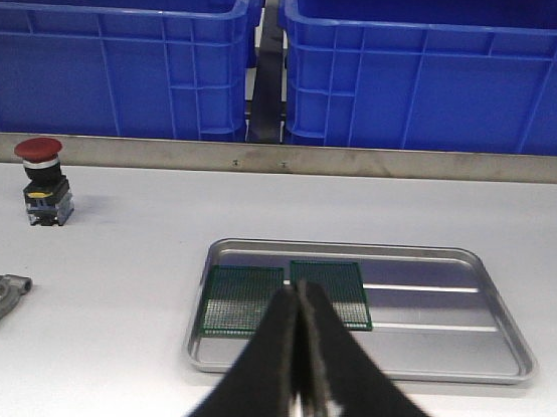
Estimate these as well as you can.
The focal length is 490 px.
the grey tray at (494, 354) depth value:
13 inches
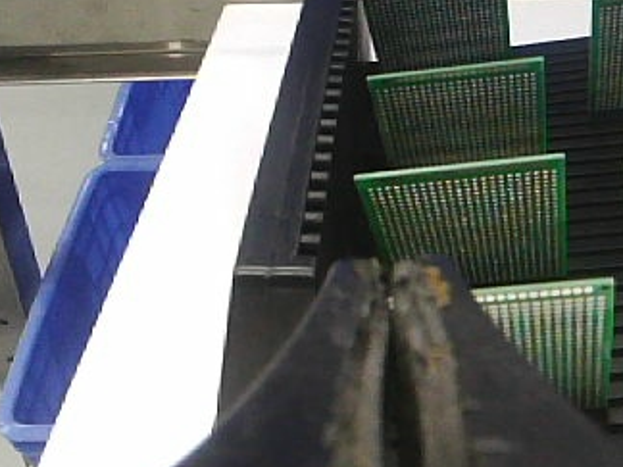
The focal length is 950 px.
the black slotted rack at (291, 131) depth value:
11 inches
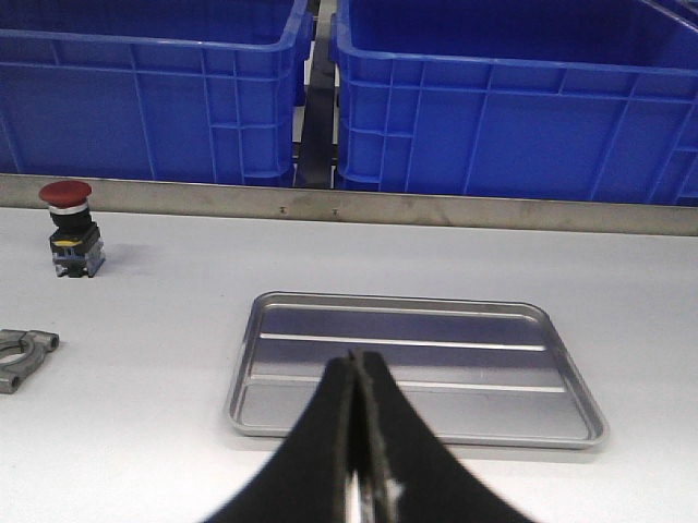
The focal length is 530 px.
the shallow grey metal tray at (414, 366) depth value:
15 inches
